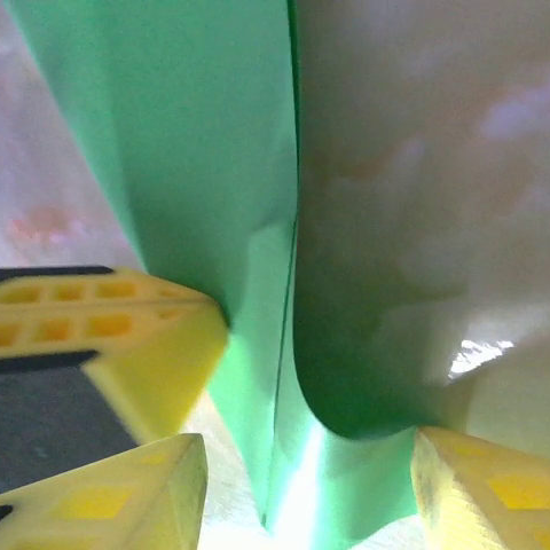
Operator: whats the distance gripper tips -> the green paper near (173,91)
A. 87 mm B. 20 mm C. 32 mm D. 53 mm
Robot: A. 87 mm
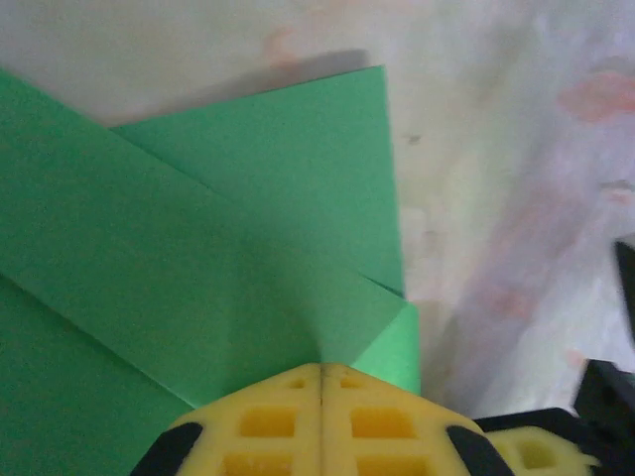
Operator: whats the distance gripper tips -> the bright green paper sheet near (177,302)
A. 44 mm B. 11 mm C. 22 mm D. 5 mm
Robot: A. 44 mm
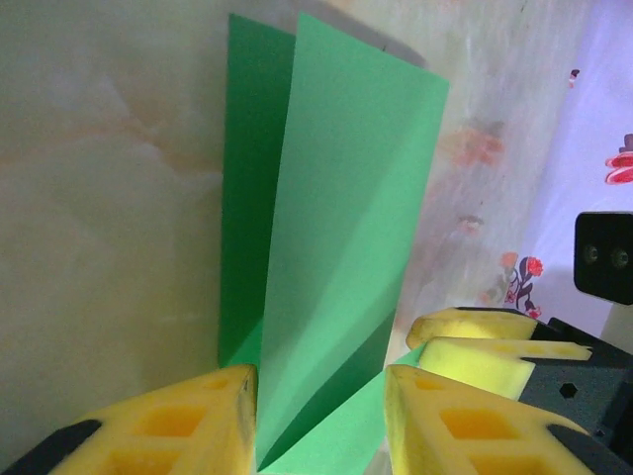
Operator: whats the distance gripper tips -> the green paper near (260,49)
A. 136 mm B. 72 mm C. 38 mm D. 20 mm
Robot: B. 72 mm
